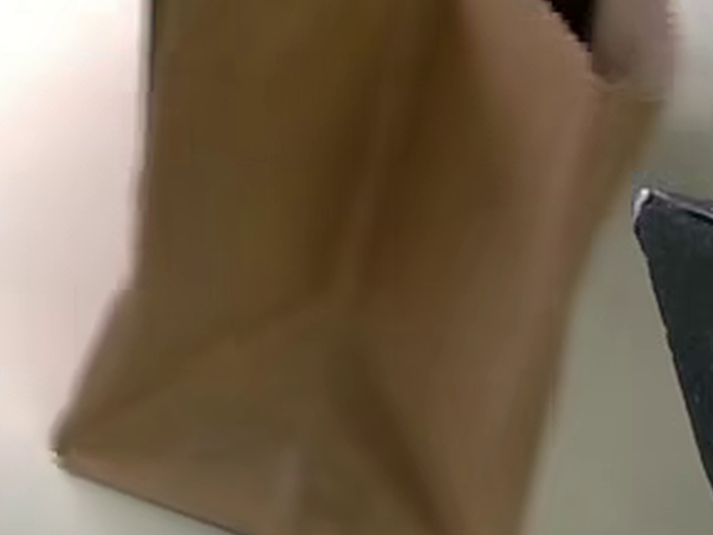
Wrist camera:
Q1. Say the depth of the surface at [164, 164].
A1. I'd say 15.3 centimetres.

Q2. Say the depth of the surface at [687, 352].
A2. I'd say 9.9 centimetres.

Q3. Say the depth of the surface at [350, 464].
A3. I'd say 21.2 centimetres.

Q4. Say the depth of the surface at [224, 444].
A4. I'd say 21.6 centimetres.

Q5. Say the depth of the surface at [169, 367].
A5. I'd say 20.2 centimetres.

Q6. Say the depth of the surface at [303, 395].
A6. I'd say 21.1 centimetres.

